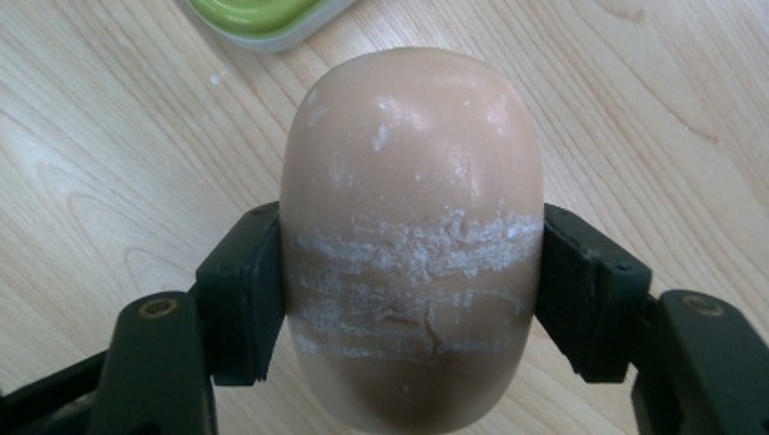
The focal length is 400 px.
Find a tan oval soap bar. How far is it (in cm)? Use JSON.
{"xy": [412, 187], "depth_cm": 6.7}
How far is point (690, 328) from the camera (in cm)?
6.1
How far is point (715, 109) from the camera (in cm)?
16.2
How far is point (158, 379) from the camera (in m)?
0.052
